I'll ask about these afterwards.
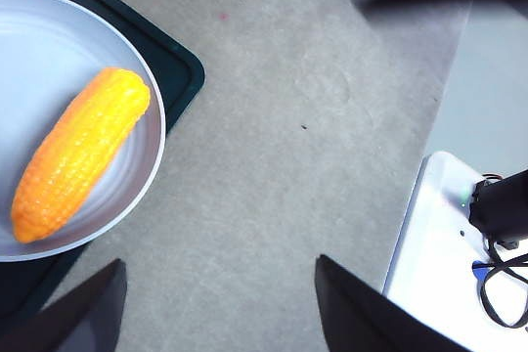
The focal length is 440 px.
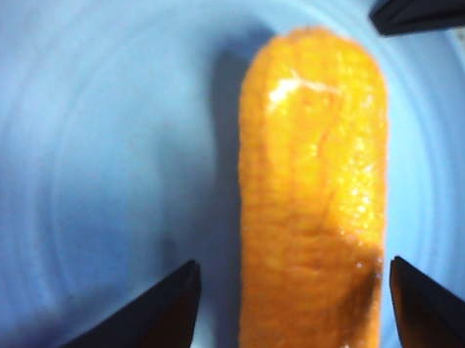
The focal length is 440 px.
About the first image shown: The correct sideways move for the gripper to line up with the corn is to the left.
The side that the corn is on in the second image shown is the right.
